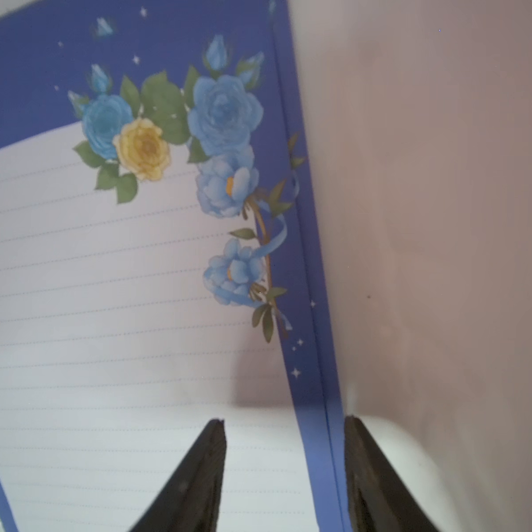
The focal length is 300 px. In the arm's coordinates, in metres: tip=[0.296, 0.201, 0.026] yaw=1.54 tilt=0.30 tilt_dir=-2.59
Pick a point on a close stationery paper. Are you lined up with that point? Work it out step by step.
Close stationery paper: pixel (99, 239)
Spot straight below the gripper: (296, 403)
Gap right in the image: about -0.070 m
Gap up in the image: about 0.055 m
Image right, in the arm's axes = (cos(yaw), sin(yaw)) = (cos(1.54), sin(1.54)) = (0.031, 1.000)
Image up, in the arm's axes = (-sin(yaw), cos(yaw)) = (-1.000, 0.031)
Move = gap right * image right + gap up * image up = -0.070 * (0.031, 1.000) + 0.055 * (-1.000, 0.031) = (-0.057, -0.068) m
New position = tip + move = (0.296, 0.201) + (-0.057, -0.068) = (0.239, 0.133) m
Distance to move = sqrt((-0.057)^2 + (-0.068)^2) = 0.089 m
Lined up (within 0.02 m)? 0.089 >= 0.02, so no
